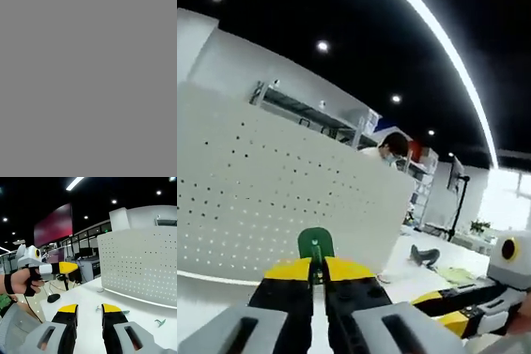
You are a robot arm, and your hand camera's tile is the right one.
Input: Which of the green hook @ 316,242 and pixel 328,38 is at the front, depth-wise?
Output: the green hook @ 316,242
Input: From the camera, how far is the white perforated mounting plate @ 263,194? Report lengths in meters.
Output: 0.350 meters
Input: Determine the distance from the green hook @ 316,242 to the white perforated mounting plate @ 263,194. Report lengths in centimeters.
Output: 25.9 centimeters
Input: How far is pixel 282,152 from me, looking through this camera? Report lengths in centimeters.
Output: 36.2 centimeters
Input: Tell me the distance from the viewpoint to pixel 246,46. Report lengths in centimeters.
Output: 208.9 centimeters
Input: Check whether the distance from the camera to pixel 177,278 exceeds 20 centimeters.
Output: yes
